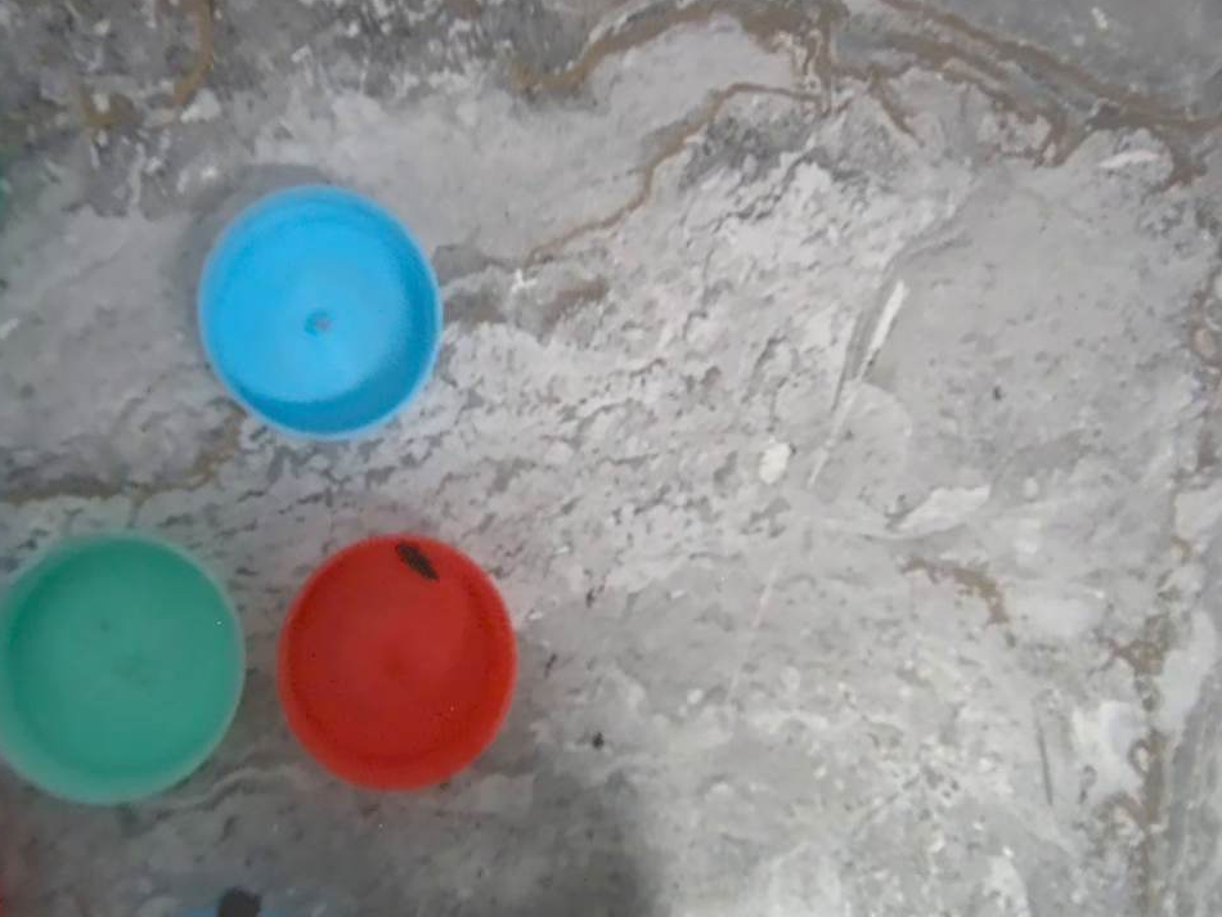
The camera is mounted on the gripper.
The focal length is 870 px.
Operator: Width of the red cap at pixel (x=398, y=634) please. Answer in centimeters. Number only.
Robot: 3
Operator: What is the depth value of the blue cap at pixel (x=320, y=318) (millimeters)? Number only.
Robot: 100
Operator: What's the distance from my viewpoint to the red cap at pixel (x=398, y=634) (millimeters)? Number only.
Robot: 100
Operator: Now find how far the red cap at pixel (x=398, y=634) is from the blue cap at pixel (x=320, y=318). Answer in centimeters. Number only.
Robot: 4
